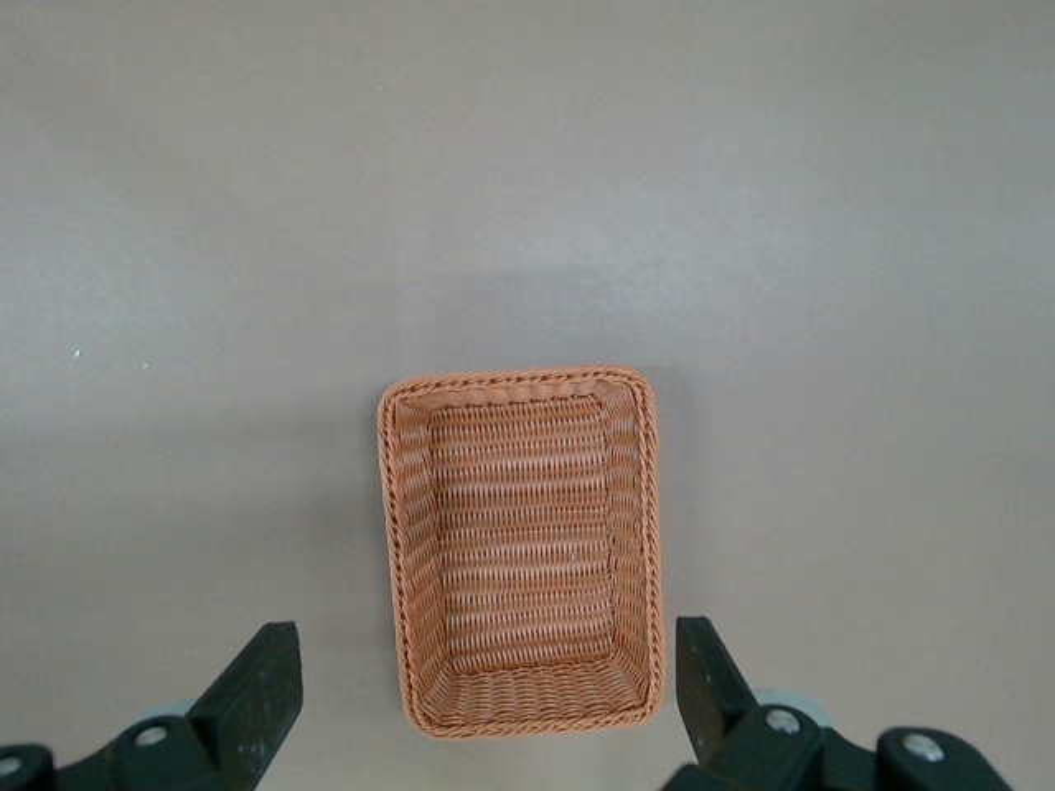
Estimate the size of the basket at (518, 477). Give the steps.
Actual span: about 31.7 cm
Opposite edges: (513, 373), (534, 731)
Span in pixels = sqrt((534 - 513)^2 + (731 - 373)^2) = 359 px
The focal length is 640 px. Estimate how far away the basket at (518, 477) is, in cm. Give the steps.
Depth = focal length * actual span / span in pixels = 640 * 31.7 / 359 = 56.5 cm
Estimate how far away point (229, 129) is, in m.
0.59
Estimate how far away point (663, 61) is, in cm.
58.9
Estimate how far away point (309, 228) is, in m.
0.60
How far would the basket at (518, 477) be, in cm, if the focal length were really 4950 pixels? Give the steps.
Depth = focal length * actual span / span in pixels = 4950 * 31.7 / 359 = 437.1 cm
